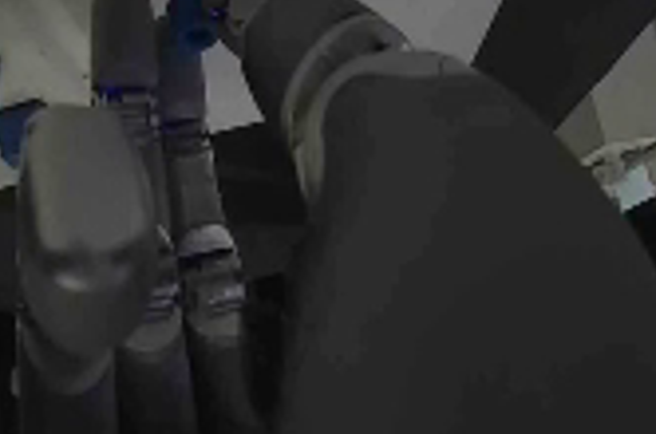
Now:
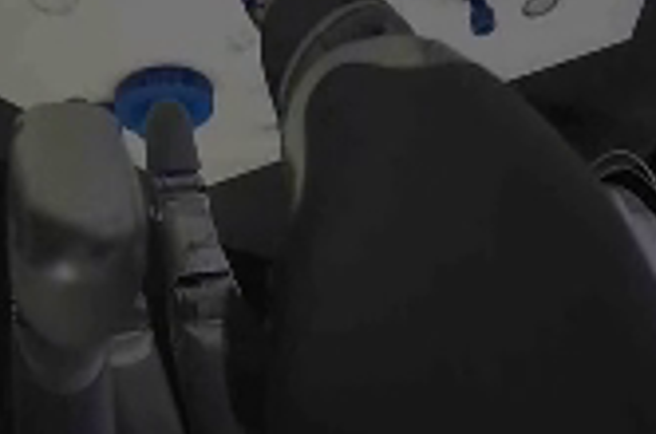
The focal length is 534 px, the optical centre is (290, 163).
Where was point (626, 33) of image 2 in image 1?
[459, 61]
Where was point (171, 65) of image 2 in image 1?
out of view
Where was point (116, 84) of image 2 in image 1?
out of view
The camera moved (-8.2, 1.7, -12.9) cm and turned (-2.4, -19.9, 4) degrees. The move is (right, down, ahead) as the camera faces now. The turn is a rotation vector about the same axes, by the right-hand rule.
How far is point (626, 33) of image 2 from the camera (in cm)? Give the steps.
Match in image 1: (459, 61)
Lens distortion: too large to triangulate
Depth ~ 33.7 cm
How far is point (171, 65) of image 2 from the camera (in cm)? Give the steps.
Match in image 1: out of view, so can't triangulate
Depth ~ 28.7 cm
